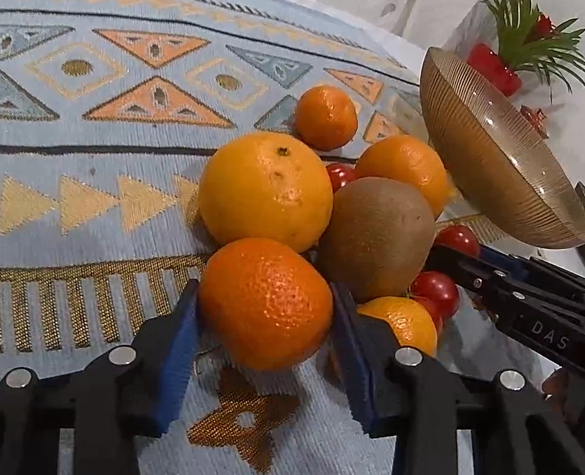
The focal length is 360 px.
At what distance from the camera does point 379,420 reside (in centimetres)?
6.8

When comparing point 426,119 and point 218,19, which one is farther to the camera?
point 426,119

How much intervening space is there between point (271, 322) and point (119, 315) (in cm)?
5.7

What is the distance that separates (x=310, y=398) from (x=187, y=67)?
8.00 inches

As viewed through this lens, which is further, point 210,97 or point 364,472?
point 210,97

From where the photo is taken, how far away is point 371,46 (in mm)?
457

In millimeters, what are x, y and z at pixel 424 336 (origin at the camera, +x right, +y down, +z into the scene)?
(52, 39, 130)

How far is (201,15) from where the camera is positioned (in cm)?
24.9

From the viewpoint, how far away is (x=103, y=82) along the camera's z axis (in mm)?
165

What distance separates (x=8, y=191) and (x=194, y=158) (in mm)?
92

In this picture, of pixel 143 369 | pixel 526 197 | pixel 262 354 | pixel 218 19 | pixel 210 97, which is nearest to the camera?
pixel 143 369

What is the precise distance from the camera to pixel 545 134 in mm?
695

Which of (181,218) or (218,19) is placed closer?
(181,218)

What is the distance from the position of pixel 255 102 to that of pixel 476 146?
0.562ft

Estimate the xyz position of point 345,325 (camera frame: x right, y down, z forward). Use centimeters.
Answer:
(1.5, 2.6, 10.1)

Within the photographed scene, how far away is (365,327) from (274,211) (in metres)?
0.054

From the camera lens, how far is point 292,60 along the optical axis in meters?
0.282

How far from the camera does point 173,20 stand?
226mm

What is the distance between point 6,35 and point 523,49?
3.044 feet

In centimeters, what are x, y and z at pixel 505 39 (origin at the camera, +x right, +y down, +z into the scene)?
(52.0, -44.8, 64.4)

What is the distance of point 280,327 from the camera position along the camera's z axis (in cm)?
10.0

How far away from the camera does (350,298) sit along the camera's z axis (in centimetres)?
11.3

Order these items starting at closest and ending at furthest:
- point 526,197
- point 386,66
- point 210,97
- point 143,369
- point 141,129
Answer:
1. point 143,369
2. point 141,129
3. point 210,97
4. point 526,197
5. point 386,66
